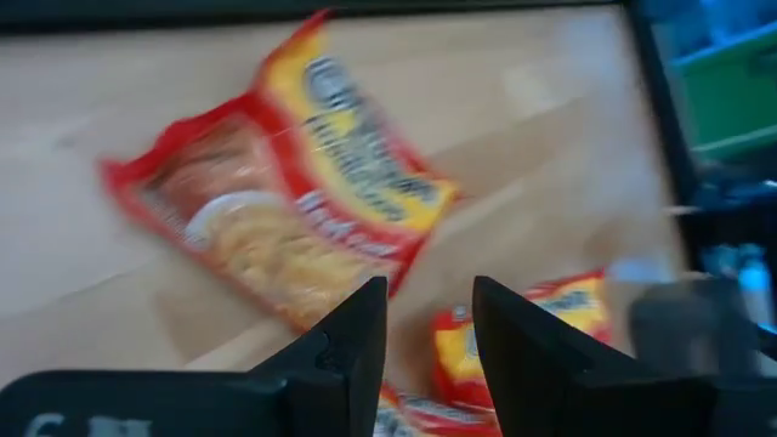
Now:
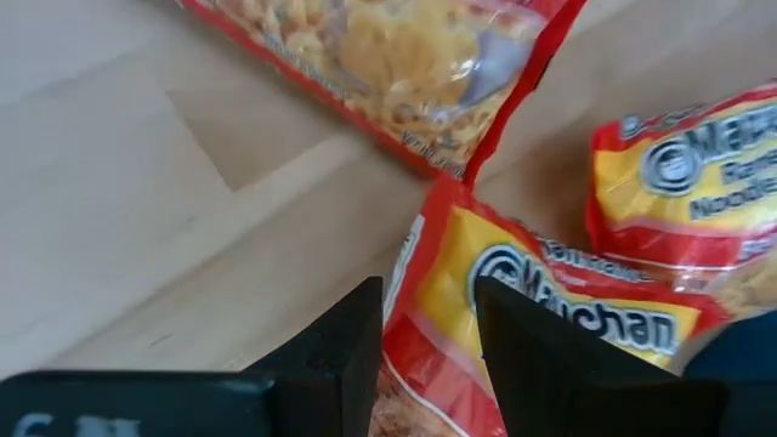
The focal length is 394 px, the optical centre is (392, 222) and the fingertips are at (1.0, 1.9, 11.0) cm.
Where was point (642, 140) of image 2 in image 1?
[467, 323]
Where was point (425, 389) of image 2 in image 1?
out of view
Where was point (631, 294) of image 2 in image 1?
[466, 433]
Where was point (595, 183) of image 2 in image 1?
[438, 352]
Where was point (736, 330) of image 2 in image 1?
out of view
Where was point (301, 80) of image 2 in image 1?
[249, 293]
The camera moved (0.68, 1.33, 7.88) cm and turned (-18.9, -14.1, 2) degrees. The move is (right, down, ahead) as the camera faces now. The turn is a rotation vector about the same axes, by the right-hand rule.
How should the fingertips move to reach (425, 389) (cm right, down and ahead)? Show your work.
In image 1: out of view, so can't triangulate
Estimated depth ≈ 11.5 cm
Right of the camera = (x - centre x) * depth / focal length = (425 - 392) * 11.5 / 394 = 1.0 cm
Down from the camera = (y - centre y) * depth / focal length = (389 - 222) * 11.5 / 394 = 4.9 cm
Offset = (right, down, depth) - fingertips = (1.0, 4.9, 11.5) - (1.0, 1.9, 11.0) = (0.0, 3.0, 0.5) cm
If I closed now, would that point be between the fingertips? no
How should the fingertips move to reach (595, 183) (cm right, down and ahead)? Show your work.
In image 1: (438, 352)
Lens distortion: small
Without the rotation = (438, 352) rotated by (18.9, 14.1, -2) degrees = (539, 217)
Parallax in x = 539 - 595 = -56 px
Pixels from centre = 539 - 392 = 147 px
Depth = (focal length * move right - pixels from centre * move ahead) / parallax = (394 * 0.68 - 147 * 7.88) / (-56) = (267.92 - 1158.36) / (-56) = -890.44 / (-56) = 15.9 cm
Right of the camera = (x - centre x) * depth / focal length = (595 - 392) * 15.9 / 394 = 8.2 cm
Down from the camera = (y - centre y) * depth / focal length = (183 - 222) * 15.9 / 394 = -1.6 cm
Offset = (right, down, depth) - fingertips = (8.2, -1.6, 15.9) - (1.0, 1.9, 11.0) = (7.2, -3.5, 4.9) cm
If I closed now, would that point be between the fingertips? no
